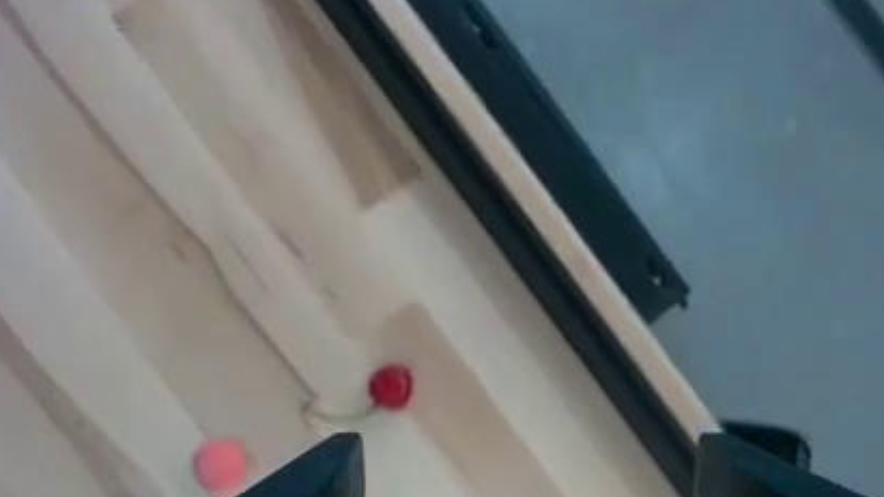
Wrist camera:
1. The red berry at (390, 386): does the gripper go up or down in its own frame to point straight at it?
In the gripper's own frame, pointing straight at the red berry at (390, 386) requires the gripper to move down.
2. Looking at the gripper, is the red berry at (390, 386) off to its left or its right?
The side of the gripper that the red berry at (390, 386) is on is the left.
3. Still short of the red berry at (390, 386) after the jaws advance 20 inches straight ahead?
no
